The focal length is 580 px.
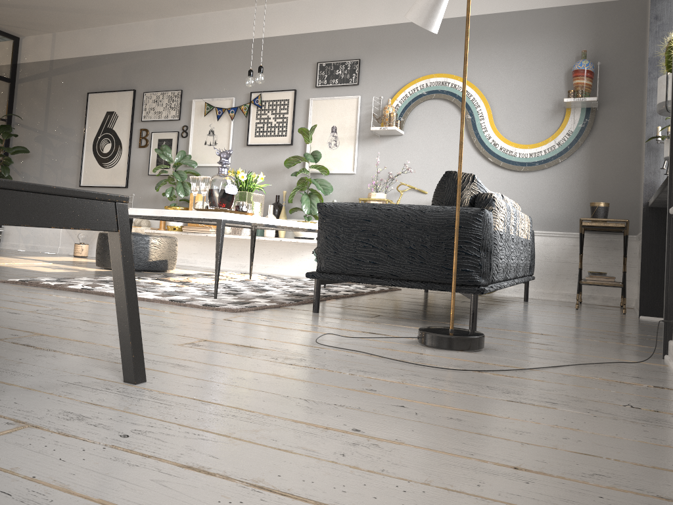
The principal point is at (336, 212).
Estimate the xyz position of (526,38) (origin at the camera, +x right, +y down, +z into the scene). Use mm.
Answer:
(1738, -1596, 5329)

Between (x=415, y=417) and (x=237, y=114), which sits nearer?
(x=415, y=417)

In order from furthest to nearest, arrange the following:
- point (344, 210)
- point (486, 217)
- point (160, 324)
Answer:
1. point (344, 210)
2. point (486, 217)
3. point (160, 324)

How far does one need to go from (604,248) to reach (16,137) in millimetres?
7601

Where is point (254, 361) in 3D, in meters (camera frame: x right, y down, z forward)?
(-0.25, 0.45, 1.76)

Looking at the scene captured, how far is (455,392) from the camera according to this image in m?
1.53

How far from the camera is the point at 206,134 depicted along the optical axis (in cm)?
674

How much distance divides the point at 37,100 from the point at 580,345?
7.86 meters

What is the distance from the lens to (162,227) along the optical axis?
6.61m

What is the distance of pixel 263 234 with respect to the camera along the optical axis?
20.2 feet

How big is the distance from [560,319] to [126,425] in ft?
9.81

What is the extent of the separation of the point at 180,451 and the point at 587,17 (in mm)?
5262

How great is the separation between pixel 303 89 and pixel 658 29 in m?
3.43

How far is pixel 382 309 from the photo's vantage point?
3.45 m

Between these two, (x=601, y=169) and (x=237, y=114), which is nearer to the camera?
(x=601, y=169)

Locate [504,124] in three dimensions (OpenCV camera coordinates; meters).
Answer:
(1.55, -0.81, 5.35)

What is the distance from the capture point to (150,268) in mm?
5249

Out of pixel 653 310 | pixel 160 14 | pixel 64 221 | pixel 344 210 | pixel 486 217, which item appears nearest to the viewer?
pixel 64 221

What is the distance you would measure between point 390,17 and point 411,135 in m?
1.25

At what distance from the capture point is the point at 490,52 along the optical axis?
5.46 m

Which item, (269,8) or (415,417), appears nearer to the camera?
(415,417)

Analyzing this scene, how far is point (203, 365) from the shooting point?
1663 millimetres

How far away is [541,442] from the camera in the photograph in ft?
3.85
